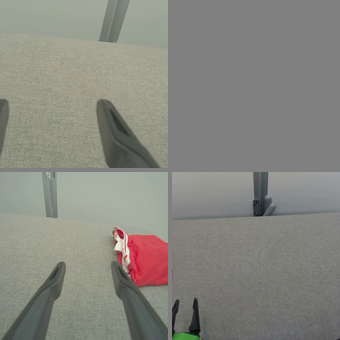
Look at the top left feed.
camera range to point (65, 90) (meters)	0.28
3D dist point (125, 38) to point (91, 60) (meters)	0.46
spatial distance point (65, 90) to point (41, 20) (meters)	0.49
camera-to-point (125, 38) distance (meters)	0.79
